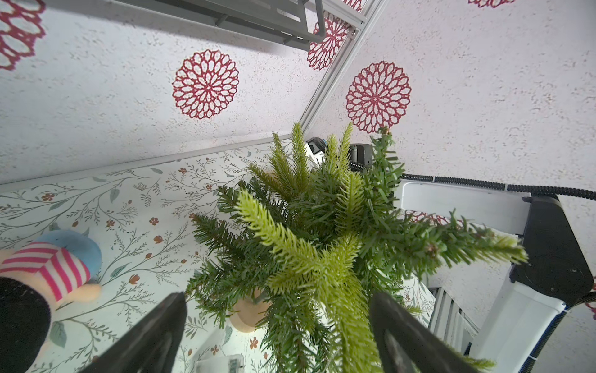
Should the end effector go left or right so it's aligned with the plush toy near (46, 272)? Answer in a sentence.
From the hand's current position, the plush toy near (46, 272) is to the left.
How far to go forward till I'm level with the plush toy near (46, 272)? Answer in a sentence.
The approach depth from the fingertips to the plush toy near (46, 272) is about 12.5 cm.
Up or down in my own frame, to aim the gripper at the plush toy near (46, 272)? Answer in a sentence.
For pointing at the plush toy near (46, 272), the required vertical shift in the tool frame is down.
